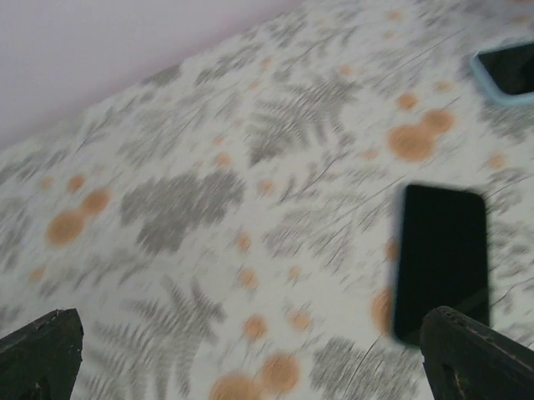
To bring the tool in line with the blue phone case at pixel x=506, y=99, nudge it right.
Looking down the gripper's axis, the fingertips are behind the blue phone case at pixel x=506, y=99 by 30.2 centimetres.
